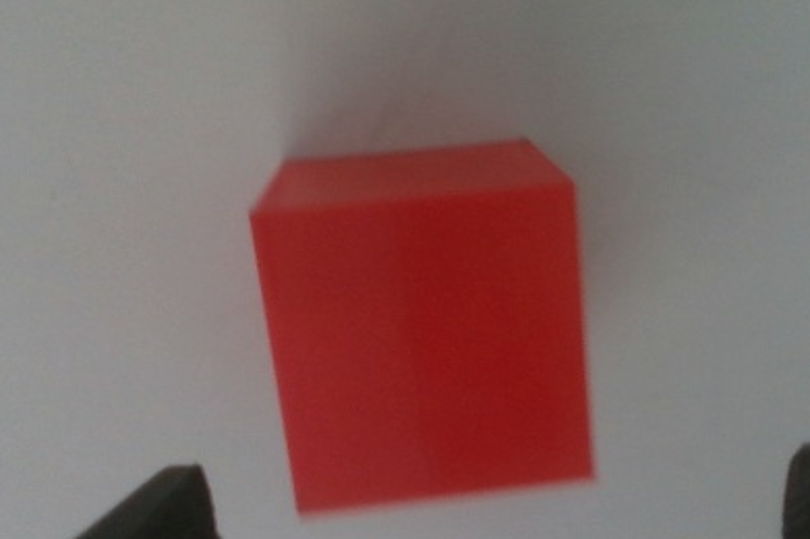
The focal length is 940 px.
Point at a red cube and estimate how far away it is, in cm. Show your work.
Position in the image: (421, 328)
Edges: (269, 341), (582, 302)
Span in pixels = √((582 - 269)² + (341 - 302)²) = 315 px
Real span ≈ 4.6 cm
Distance from the camera = focal length × real span / span in pixels = 940 × 4.6 / 315 = 13.7 cm
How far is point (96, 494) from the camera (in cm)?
19.7
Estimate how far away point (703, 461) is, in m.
0.209
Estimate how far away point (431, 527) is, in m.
0.207
